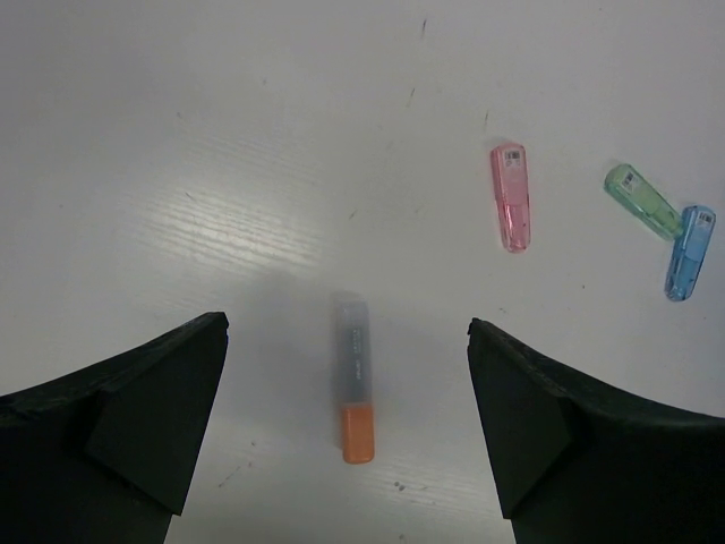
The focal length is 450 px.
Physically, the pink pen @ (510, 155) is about nine centimetres in length.
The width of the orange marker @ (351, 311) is two centimetres.
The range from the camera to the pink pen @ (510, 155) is thirty-five centimetres.
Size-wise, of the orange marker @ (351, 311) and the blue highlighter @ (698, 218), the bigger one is the orange marker.
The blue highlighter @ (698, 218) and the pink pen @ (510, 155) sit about nineteen centimetres from each other.
